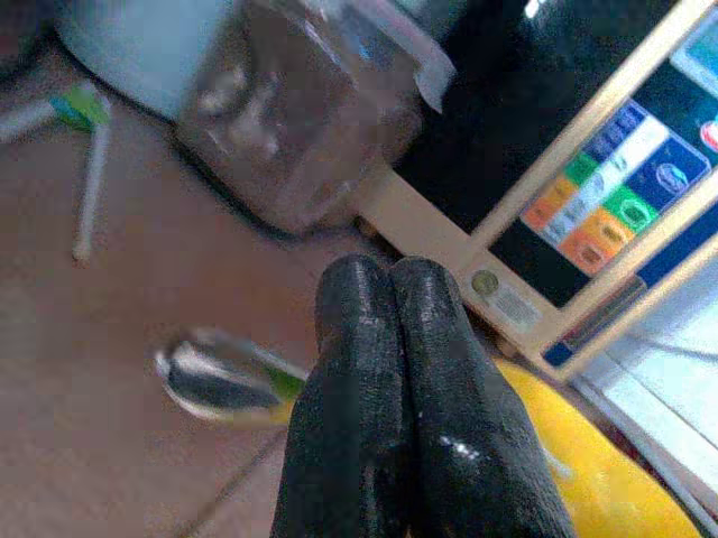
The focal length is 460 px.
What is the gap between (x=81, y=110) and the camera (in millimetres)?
235

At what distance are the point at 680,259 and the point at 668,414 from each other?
0.842 ft

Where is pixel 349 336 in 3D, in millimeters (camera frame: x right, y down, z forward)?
(-2, 11, 69)

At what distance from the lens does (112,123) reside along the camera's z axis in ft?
0.85

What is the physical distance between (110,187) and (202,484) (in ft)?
0.49

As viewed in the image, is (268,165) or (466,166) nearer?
(268,165)

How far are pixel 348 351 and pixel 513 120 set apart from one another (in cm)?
27.7

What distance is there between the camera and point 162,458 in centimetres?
13.6

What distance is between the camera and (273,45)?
0.768ft

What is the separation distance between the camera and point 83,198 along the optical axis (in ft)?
0.65

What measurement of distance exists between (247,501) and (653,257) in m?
0.29

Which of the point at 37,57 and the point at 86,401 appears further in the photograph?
the point at 37,57

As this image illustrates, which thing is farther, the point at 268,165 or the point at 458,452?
the point at 268,165

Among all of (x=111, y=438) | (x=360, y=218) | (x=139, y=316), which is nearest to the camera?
(x=111, y=438)

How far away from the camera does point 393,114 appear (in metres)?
0.25

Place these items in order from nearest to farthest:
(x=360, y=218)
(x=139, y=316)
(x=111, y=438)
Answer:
(x=111, y=438), (x=139, y=316), (x=360, y=218)

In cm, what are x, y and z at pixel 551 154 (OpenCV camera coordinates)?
(12.3, -7.4, 29.7)

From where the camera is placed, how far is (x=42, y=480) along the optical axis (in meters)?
0.11

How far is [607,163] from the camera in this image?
0.29 metres

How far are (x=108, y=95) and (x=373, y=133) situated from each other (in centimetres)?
16.7

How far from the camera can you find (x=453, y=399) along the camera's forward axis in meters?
0.06

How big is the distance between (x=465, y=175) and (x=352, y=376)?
27.5cm

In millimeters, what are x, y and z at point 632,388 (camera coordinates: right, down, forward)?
(280, 126, 471)
